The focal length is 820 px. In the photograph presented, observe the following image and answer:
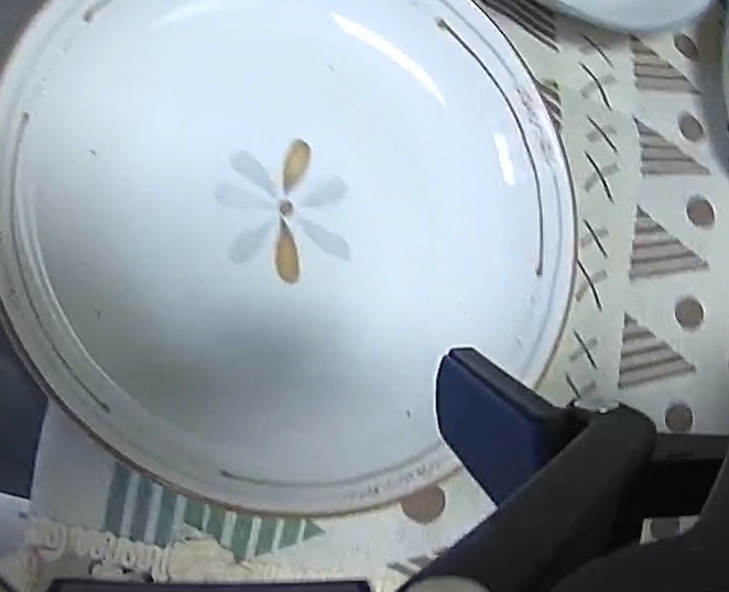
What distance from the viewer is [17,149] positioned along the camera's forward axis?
226 mm

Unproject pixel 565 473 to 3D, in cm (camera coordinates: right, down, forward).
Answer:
(2.3, 2.0, 8.9)

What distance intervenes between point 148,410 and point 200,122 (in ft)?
0.324

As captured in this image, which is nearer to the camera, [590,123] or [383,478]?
[383,478]

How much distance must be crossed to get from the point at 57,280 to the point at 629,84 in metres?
0.267

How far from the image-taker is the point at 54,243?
237mm

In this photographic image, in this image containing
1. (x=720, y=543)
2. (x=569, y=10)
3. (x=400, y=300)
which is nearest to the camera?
(x=720, y=543)

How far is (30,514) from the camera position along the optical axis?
23.3 cm

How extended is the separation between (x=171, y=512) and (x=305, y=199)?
0.375 ft

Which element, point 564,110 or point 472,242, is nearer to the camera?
point 472,242

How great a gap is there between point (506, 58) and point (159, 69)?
127 mm

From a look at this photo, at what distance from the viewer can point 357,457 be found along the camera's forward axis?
0.857 ft

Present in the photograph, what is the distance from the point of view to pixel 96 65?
0.248 meters

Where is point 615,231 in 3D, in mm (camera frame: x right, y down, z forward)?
(107, -24, 338)

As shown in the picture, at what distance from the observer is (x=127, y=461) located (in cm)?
21.9

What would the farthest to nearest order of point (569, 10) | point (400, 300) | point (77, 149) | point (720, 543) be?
1. point (569, 10)
2. point (400, 300)
3. point (77, 149)
4. point (720, 543)

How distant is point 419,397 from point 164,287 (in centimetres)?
9.3

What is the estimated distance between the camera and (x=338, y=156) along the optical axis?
0.947 feet

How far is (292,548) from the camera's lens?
0.262 metres

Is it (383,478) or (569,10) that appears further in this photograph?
(569,10)

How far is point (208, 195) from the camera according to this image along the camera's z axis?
268 mm

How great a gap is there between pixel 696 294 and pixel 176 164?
0.236 m

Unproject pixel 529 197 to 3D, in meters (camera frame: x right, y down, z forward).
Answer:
(0.061, -0.034, 0.297)
